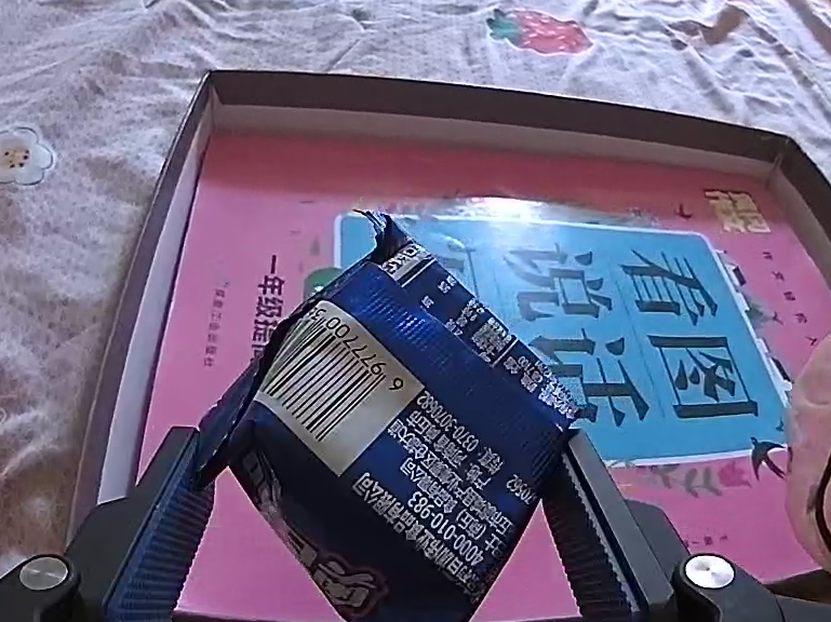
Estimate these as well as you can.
Pushing the pink book at x=667, y=289 to the blue packet at x=397, y=435 moves it, in depth from the camera, closer
For the pink book at x=667, y=289 to get to the blue packet at x=397, y=435, it must be dragged across the image to the left.
The answer for where the blue packet at x=397, y=435 is vertically in the image relative to the pink book at x=667, y=289 is down.
